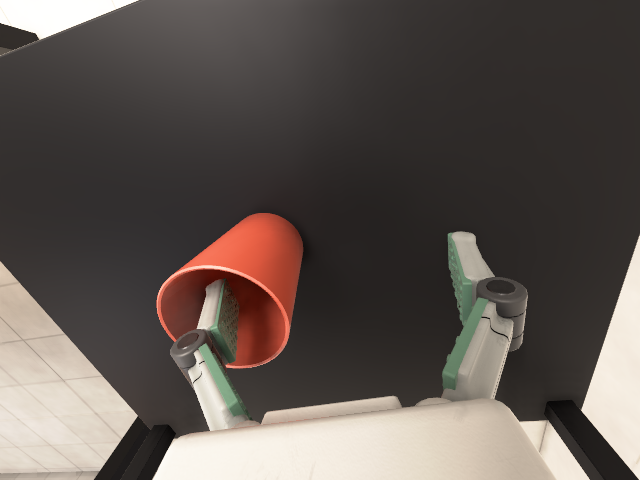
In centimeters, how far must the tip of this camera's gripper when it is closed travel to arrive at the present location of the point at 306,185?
7.1

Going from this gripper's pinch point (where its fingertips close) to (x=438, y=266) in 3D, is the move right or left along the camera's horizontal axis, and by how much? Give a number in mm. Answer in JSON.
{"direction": "right", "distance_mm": 90}

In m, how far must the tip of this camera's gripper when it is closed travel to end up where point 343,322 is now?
0.103

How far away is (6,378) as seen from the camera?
135.1cm

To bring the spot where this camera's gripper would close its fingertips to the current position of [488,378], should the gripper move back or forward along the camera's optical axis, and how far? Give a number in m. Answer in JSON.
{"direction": "back", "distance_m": 0.084}

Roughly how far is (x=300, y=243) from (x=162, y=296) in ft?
0.322

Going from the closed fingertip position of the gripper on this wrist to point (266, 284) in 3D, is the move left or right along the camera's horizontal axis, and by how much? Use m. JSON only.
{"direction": "left", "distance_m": 0.035}

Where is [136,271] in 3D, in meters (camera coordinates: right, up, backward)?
(-0.174, -0.030, -0.232)

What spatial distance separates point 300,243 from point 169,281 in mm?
96

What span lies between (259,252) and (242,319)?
65 mm

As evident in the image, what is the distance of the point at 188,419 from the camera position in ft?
1.100

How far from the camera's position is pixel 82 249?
0.739 ft

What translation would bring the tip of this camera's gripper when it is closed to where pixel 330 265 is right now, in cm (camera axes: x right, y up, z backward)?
(0.0, -0.1, -5.6)

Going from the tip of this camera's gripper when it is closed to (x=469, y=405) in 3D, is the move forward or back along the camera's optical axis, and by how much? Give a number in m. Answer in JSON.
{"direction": "back", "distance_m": 0.107}

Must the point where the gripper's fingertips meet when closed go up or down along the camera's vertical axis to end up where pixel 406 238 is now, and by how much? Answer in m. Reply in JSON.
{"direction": "up", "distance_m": 0.022}

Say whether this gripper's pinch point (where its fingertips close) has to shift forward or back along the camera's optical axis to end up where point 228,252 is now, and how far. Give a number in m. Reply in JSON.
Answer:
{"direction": "back", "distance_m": 0.031}

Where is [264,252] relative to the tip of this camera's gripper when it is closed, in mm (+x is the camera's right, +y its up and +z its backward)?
(-41, 14, 19)

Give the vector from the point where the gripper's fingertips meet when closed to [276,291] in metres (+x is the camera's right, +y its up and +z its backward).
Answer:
(-0.031, -0.005, 0.036)

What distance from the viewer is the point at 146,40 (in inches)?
6.00

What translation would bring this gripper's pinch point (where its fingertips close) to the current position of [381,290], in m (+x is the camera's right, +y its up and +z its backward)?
(0.046, -0.025, -0.063)
